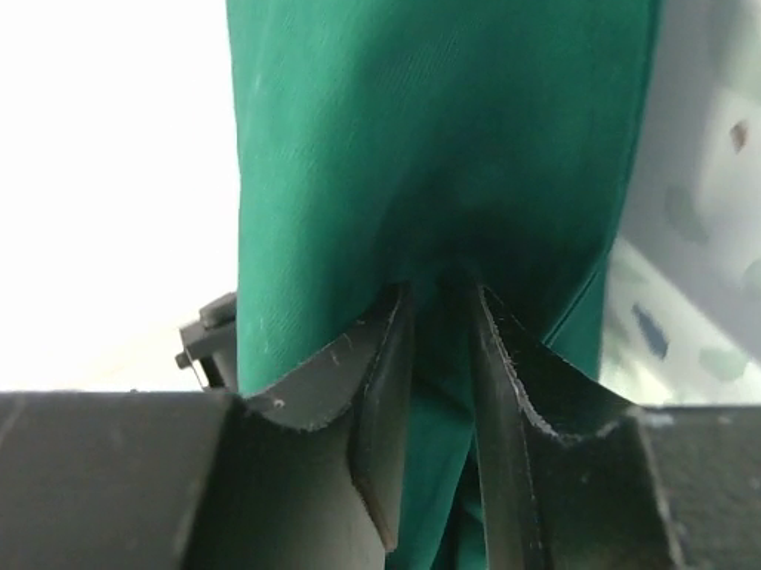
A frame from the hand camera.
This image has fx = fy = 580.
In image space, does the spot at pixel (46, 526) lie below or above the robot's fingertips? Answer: below
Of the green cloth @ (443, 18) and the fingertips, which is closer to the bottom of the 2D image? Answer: the fingertips
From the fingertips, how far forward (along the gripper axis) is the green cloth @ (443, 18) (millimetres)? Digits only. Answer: 14
